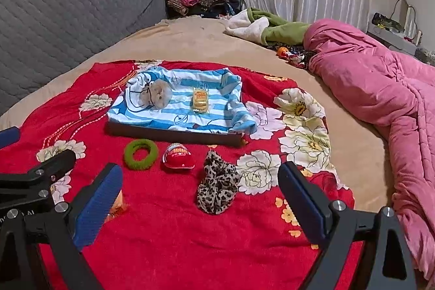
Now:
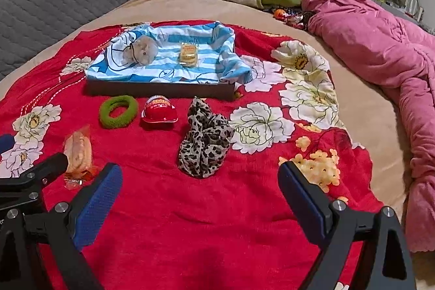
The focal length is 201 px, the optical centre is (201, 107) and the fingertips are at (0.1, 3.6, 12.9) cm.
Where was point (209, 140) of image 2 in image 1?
[222, 186]
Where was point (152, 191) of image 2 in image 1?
[174, 224]
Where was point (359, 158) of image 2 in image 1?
[342, 197]
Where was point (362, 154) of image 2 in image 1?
[345, 194]
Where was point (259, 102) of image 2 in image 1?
[262, 150]
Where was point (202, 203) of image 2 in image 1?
[215, 233]
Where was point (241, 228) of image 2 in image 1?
[246, 252]
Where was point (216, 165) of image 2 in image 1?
[226, 205]
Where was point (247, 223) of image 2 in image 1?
[251, 249]
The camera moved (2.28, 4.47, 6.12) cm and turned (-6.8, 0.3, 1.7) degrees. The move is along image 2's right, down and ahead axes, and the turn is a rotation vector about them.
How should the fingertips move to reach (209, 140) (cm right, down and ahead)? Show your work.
In image 1: (222, 186)
Lens distortion: too large to triangulate
Depth by eye ~ 23.4 cm
Right of the camera = (x - centre x) * depth / focal length = (209 - 201) * 23.4 / 201 = 0.9 cm
Down from the camera = (y - centre y) * depth / focal length = (140 - 107) * 23.4 / 201 = 3.8 cm
Offset = (right, down, depth) - fingertips = (0.9, 3.8, 23.4) - (0.1, 3.6, 12.9) = (0.8, 0.2, 10.5) cm
Between the fingers? no
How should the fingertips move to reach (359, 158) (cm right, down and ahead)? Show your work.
In image 1: (342, 197)
Lens distortion: too large to triangulate
Depth by eye ~ 20.7 cm
Right of the camera ~ 21.9 cm
Down from the camera ~ 7.0 cm
Offset = (right, down, depth) - fingertips = (21.9, 7.0, 20.7) - (0.1, 3.6, 12.9) = (21.8, 3.4, 7.8) cm
Between the fingers? no
